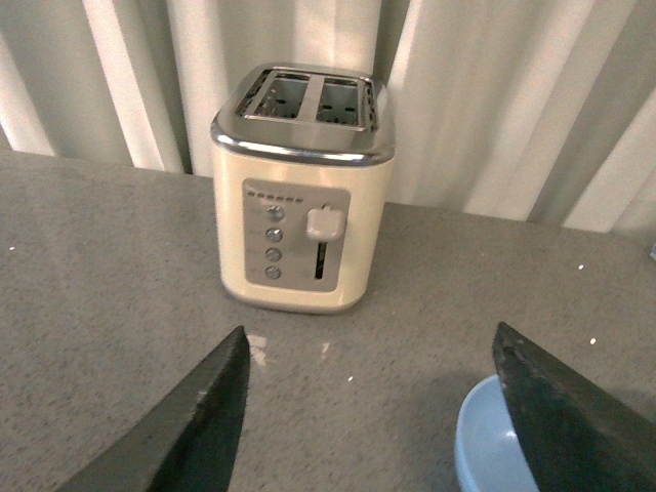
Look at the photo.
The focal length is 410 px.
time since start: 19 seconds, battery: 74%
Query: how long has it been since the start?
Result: 19 seconds
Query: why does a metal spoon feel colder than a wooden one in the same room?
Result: metal conducts heat away from your hand faster than wood does.
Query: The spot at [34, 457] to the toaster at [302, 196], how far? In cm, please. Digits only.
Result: 27.5
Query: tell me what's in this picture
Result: a cream two-slot toaster with a silver top stands on a speckled dark surface in front of pale curtains, with two dark gripper fingers and part of a light blue rounded object near the bottom.
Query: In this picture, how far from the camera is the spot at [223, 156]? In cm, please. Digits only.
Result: 33.3
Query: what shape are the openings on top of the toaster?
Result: they're rectangular slots.
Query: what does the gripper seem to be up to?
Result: it's open and facing the toaster, maybe getting ready for a toast-related task, but it isn't holding anything yet.
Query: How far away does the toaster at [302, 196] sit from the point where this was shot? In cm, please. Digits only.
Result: 33.9
